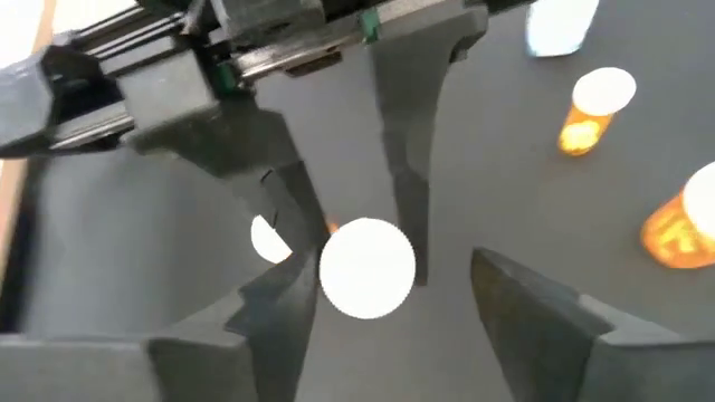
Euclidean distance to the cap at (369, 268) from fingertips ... 0.5 inches.
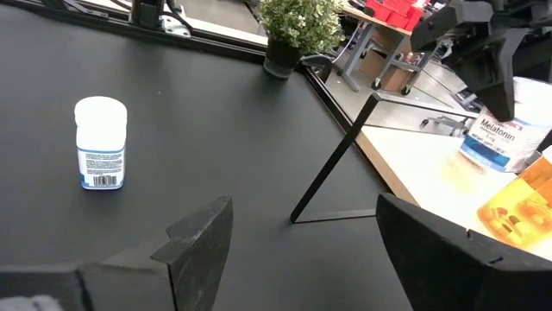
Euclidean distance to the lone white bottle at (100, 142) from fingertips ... 8.5 inches.
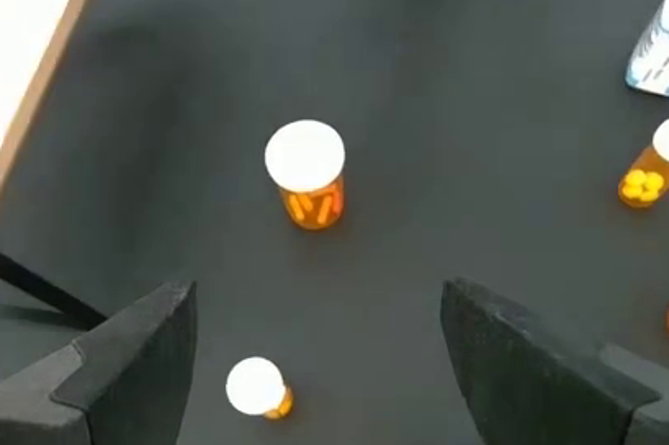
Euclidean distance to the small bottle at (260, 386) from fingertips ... 6.6 inches.
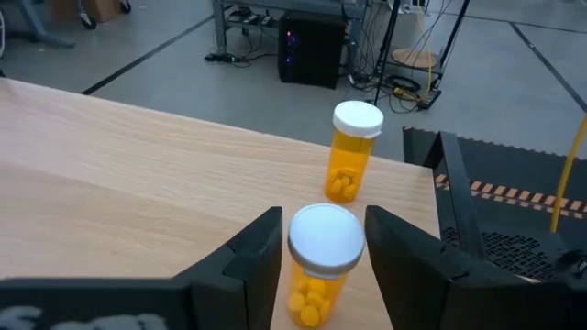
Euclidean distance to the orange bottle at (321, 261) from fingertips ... 1.0 inches.
